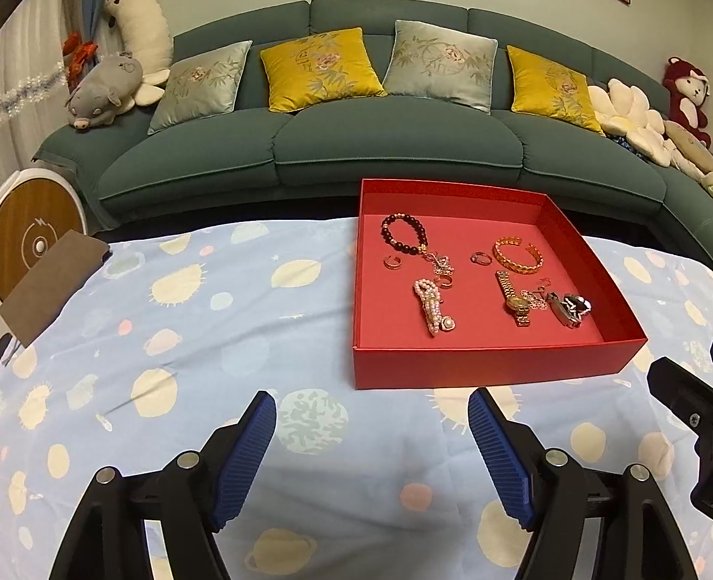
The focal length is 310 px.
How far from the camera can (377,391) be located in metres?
0.213

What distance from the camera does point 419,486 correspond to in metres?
0.163

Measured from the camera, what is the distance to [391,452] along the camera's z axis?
0.593ft

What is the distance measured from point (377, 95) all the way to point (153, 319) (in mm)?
1074

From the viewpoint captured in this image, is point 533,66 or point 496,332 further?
point 533,66

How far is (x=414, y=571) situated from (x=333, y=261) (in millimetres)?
275

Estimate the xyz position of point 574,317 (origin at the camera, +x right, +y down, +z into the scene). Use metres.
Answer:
(0.202, 0.022, 0.242)

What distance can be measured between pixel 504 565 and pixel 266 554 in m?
0.143

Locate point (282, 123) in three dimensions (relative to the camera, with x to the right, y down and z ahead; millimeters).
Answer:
(-230, -511, 853)

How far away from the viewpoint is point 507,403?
0.197 m

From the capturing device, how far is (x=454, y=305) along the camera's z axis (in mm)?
272

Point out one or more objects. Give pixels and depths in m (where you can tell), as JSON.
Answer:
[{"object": "red tray", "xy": [494, 364], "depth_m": 0.189}, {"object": "dark bead bracelet", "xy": [403, 234]}, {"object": "planet-print cloth", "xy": [178, 329], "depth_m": 0.261}, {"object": "pearl strand", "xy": [433, 304]}, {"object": "gold watch", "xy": [515, 298], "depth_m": 0.264}, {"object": "orange bangle", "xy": [516, 255]}]

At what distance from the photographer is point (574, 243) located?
11.27 inches

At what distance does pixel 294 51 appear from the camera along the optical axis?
94.4 centimetres

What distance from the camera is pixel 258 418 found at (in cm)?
8.9

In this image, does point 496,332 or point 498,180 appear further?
point 498,180

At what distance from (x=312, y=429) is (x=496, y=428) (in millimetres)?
145

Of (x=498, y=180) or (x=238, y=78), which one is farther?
(x=238, y=78)
